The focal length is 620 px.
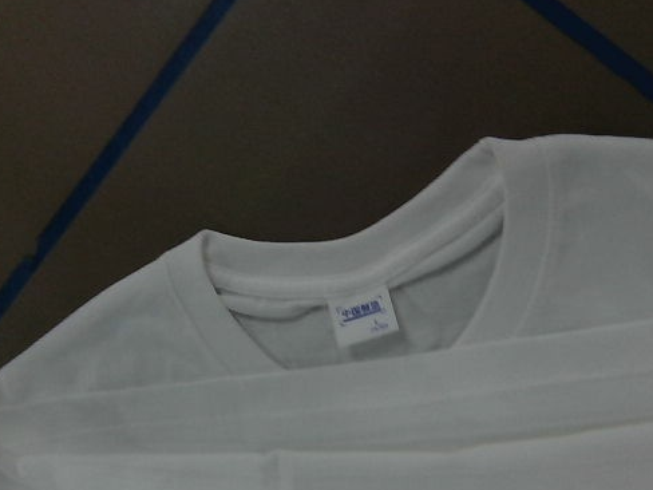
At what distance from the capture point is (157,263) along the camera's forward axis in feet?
1.038

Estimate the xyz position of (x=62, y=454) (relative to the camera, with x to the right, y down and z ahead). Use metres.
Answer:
(-0.141, 0.112, 0.325)

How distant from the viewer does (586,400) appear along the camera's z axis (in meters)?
0.279

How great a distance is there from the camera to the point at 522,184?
0.284 metres

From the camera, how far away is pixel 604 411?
27.7cm

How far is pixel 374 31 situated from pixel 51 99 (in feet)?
0.569

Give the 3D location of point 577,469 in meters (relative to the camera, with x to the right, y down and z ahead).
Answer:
(0.114, 0.102, 0.276)

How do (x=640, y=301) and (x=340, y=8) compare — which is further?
(x=340, y=8)

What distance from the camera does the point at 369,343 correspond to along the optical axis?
0.975 ft

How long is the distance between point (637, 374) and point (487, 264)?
8.2 centimetres

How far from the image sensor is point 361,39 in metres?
0.307

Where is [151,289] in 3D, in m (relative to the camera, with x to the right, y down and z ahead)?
(-0.090, 0.023, 0.317)

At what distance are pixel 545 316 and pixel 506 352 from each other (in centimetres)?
2.5

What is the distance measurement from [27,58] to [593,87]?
0.946ft

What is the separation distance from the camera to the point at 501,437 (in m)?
0.285

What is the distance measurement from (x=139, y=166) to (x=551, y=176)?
203 millimetres

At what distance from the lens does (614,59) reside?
28.7 centimetres

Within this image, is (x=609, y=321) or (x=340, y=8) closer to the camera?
(x=609, y=321)

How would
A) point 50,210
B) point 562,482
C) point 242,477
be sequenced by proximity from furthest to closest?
point 50,210 → point 242,477 → point 562,482

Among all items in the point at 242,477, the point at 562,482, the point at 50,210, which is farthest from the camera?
the point at 50,210

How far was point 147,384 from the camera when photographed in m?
0.317

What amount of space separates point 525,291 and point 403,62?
0.407 feet

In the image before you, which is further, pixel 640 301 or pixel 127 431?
pixel 127 431
